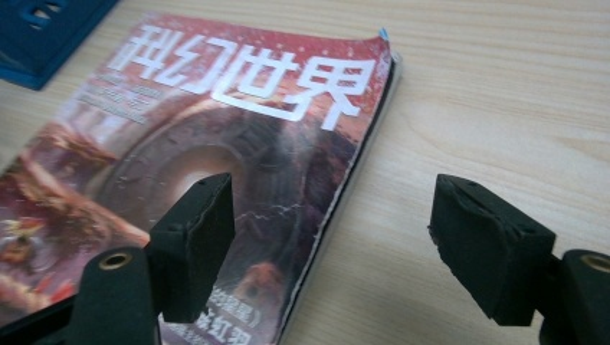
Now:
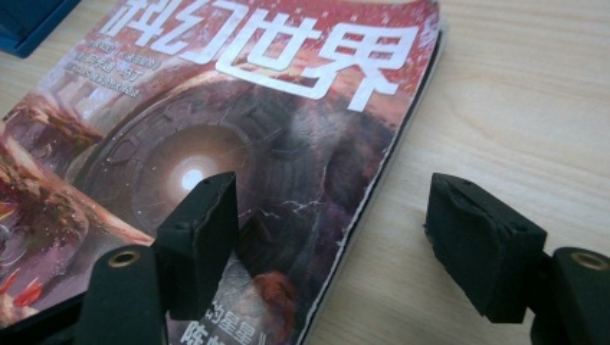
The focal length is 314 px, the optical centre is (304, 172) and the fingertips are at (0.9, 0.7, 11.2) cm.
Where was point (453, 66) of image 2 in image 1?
[409, 89]
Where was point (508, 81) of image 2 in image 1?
[452, 100]
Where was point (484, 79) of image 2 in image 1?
[433, 99]
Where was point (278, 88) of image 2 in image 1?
[264, 113]
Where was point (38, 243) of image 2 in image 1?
[65, 251]
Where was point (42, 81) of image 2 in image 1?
[58, 111]
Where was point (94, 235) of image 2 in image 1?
[114, 241]
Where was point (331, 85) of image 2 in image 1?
[307, 109]
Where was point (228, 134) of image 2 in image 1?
[223, 152]
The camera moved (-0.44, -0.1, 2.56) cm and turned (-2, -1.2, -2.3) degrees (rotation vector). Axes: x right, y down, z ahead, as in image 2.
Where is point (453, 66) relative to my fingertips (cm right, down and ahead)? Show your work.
In image 1: (409, 89)
Lens distortion: small
With the camera's turn undone = (409, 89) rotated by (2, 1.2, 2.3) degrees = (421, 81)
Parallax in x = 421 − 453 = -32 px
Pixels from centre = 421 − 304 = 117 px
Depth = (focal length × move right − pixels from centre × move ahead) ÷ parallax = (314 × (-0.44) − 117 × 2.56) ÷ (-32) = (-138.16 − 299.52) ÷ (-32) = -437.68 ÷ (-32) = 13.7 cm
Right of the camera = (x − centre x) × depth ÷ focal length = (453 − 304) × 13.7 ÷ 314 = 6.5 cm
Down from the camera = (y − centre y) × depth ÷ focal length = (66 − 172) × 13.7 ÷ 314 = -4.6 cm
From the fingertips = (right, down, depth) − fingertips = (6.5, -4.6, 13.7) − (0.9, 0.7, 11.2) = (5.6, -5.3, 2.5) cm
Between the fingers? no
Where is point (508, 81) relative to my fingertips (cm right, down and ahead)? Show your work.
In image 1: (452, 100)
Lens distortion: small
With the camera's turn undone = (452, 100) rotated by (2, 1.2, 2.3) degrees = (464, 94)
Parallax in x = 464 − 508 = -44 px
Pixels from centre = 464 − 304 = 160 px
Depth = (focal length × move right − pixels from centre × move ahead) ÷ parallax = (314 × (-0.44) − 160 × 2.56) ÷ (-44) = (-138.16 − 409.6) ÷ (-44) = -547.76 ÷ (-44) = 12.4 cm
Right of the camera = (x − centre x) × depth ÷ focal length = (508 − 304) × 12.4 ÷ 314 = 8.1 cm
Down from the camera = (y − centre y) × depth ÷ focal length = (81 − 172) × 12.4 ÷ 314 = -3.6 cm
From the fingertips = (right, down, depth) − fingertips = (8.1, -3.6, 12.4) − (0.9, 0.7, 11.2) = (7.2, -4.3, 1.2) cm
Between the fingers? no
